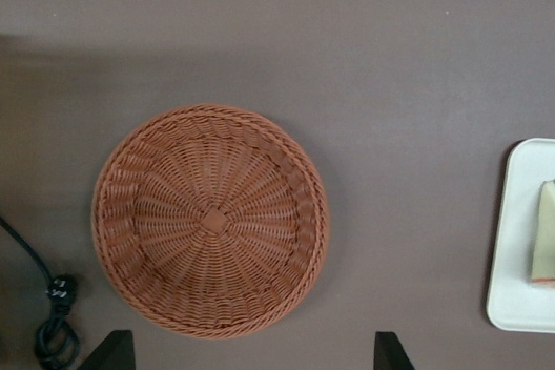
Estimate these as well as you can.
Q: Could you estimate how far the reddish-brown wicker basket at pixel [211, 218] is from the fingertips of the gripper, in inches?
A: 15.3 in
